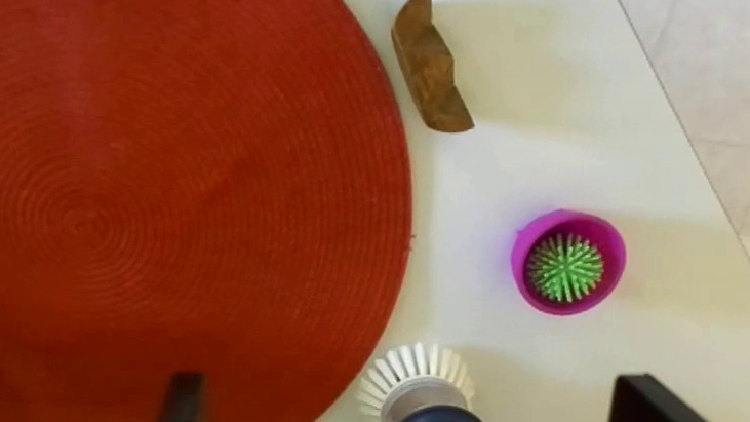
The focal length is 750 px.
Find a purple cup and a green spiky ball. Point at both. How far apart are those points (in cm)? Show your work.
Purple cup: at (561, 222), depth ≈ 43.2 cm
Green spiky ball: at (566, 263), depth ≈ 42.8 cm
Difference across the image ≈ 2.4 cm
Depth difference = 43.2 - 42.8 = 0.4 cm
Total distance = √(difference across the image² + depth difference²) = √(2.4² + 0.4²) = 2.4 cm
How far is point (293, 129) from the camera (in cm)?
41.9
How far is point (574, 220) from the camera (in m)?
0.422
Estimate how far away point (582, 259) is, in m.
0.426
